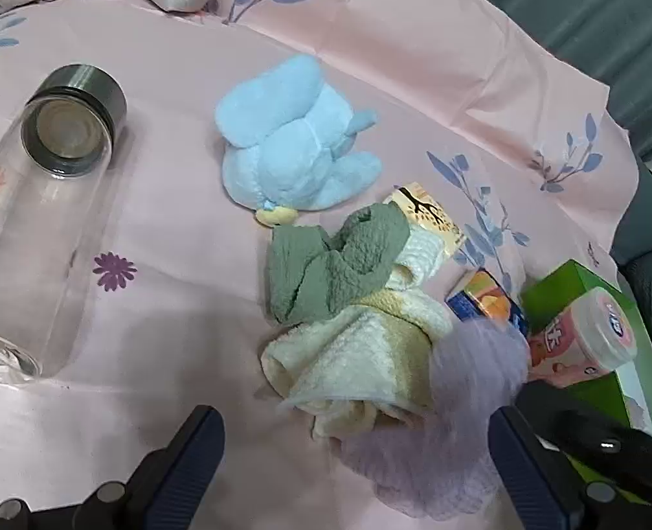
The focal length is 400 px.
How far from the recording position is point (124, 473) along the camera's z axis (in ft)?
0.457

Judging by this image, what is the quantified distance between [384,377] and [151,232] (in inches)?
6.05

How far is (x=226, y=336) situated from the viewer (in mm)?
205

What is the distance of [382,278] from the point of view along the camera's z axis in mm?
187

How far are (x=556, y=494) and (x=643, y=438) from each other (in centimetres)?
5.1

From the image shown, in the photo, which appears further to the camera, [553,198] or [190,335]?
[553,198]

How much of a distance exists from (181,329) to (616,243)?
98.8cm

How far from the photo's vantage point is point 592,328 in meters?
0.230

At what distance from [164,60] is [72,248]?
0.220 metres

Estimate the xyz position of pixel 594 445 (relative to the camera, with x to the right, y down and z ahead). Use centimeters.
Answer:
(8.1, 5.3, 9.1)

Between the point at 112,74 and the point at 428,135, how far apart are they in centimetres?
37.8

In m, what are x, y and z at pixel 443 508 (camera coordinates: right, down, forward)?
(0.054, 0.115, 0.156)

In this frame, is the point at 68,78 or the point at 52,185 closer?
the point at 68,78

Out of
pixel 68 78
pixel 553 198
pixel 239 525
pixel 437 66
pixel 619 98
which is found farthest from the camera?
pixel 619 98

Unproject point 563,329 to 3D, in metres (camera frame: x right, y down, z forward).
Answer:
(0.174, 0.044, 0.252)

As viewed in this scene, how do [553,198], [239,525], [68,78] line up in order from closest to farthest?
[239,525]
[68,78]
[553,198]

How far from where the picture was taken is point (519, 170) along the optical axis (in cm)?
61.2

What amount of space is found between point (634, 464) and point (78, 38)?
46.0 cm

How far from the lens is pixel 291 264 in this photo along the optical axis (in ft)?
0.668

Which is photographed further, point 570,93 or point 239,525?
point 570,93

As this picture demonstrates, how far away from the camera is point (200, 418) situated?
9.9 cm

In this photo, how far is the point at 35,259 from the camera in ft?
0.560

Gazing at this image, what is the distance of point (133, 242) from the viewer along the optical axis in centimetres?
20.7
